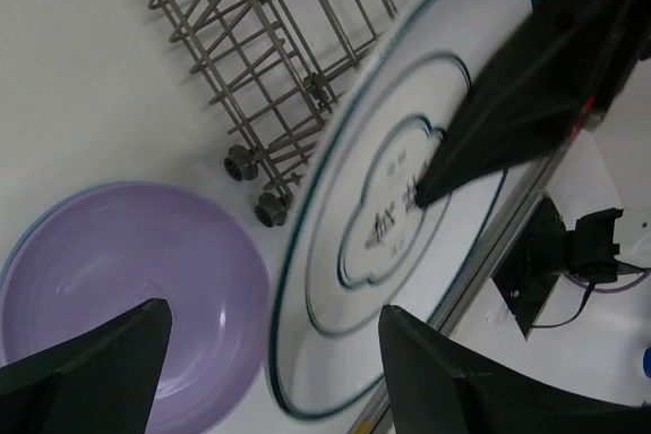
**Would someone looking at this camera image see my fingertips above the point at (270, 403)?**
yes

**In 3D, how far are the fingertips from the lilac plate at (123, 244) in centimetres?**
22.8

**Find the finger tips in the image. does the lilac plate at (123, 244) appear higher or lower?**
higher

